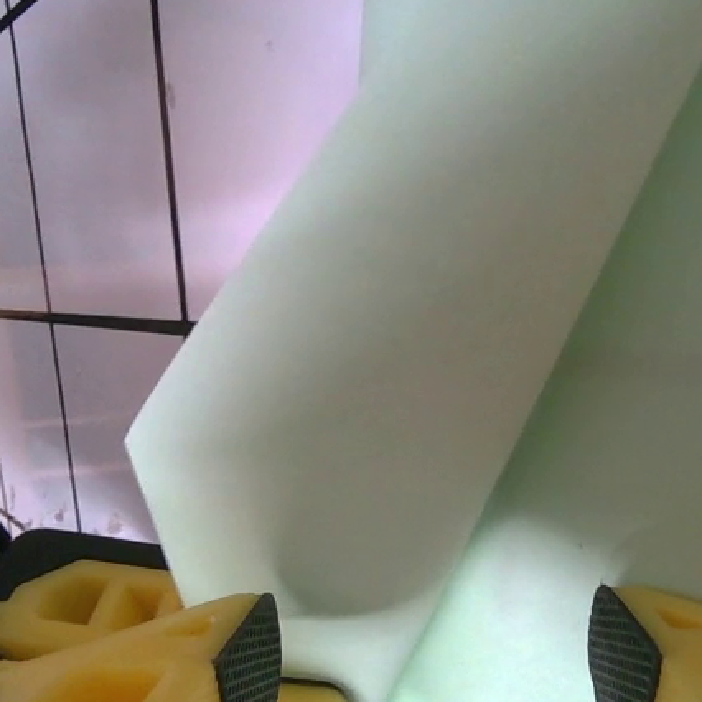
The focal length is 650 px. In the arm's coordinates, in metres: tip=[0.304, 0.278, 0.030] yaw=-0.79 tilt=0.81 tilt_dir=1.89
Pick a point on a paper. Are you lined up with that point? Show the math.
Paper: pixel (320, 444)
Where the gripper would land if lowered straight down: (513, 581)
Error right in the image ≈ -0.017 m
Error up in the image ≈ 0.025 m
Image right, in the arm's axes = (cos(yaw), sin(yaw)) = (cos(-0.79), sin(-0.79)) = (0.704, -0.710)
Image up, in the arm's axes = (-sin(yaw), cos(yaw)) = (0.710, 0.704)
Move = error right × image right + error up × image up = -0.017 × (0.704, -0.710) + 0.025 × (0.710, 0.704) = (0.006, 0.030) m
Goal = tip + move = (0.304, 0.278) + (0.006, 0.030) = (0.310, 0.308) m
Length of the move = √(0.006² + 0.030²) = 0.031 m
Lined up (within 0.02 m)? 0.031 ≥ 0.02, so no
